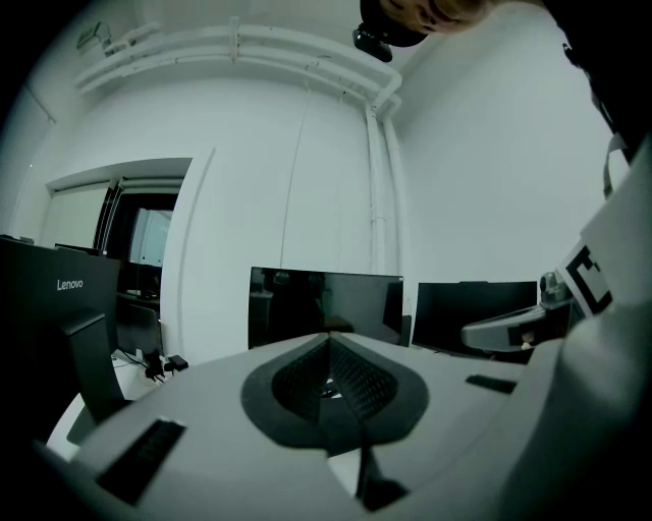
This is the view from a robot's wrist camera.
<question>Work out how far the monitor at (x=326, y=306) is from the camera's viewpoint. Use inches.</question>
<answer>around 20.9 in</answer>
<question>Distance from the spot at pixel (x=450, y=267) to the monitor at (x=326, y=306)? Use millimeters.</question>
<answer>around 847 mm</answer>
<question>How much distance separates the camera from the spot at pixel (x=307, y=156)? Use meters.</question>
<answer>around 0.833 m</answer>
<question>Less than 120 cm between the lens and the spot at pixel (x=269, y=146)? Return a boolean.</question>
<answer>true</answer>
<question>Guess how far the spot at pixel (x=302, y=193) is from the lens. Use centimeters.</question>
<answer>around 79.5 cm</answer>
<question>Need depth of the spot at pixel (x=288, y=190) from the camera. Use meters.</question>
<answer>around 0.770 m</answer>
